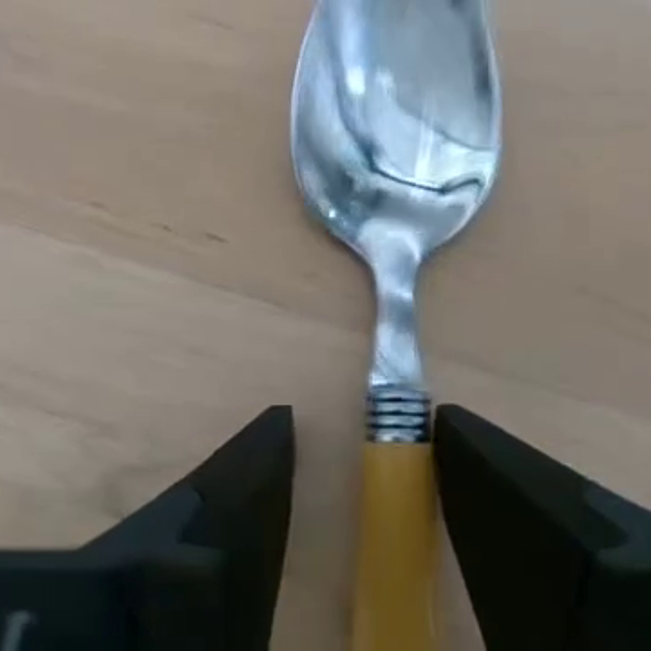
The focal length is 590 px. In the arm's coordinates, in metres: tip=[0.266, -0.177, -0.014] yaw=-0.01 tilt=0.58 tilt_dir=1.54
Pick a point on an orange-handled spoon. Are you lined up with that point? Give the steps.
Orange-handled spoon: at (395, 272)
Going straight down, the gripper lands at: (359, 427)
Error right in the image: about 0.007 m
Error up in the image: about 0.028 m
Image right, in the arm's axes = (cos(yaw), sin(yaw)) = (cos(-0.01), sin(-0.01)) = (1.000, -0.010)
Image up, in the arm's axes = (-sin(yaw), cos(yaw)) = (0.010, 1.000)
Move = error right * image right + error up * image up = 0.007 * (1.000, -0.010) + 0.028 * (0.010, 1.000) = (0.007, 0.028) m
Target = tip + move = (0.266, -0.177) + (0.007, 0.028) = (0.273, -0.149) m
Distance to move = sqrt(0.007^2 + 0.028^2) = 0.029 m
Lined up (within 0.02 m)? 0.029 >= 0.02, so no
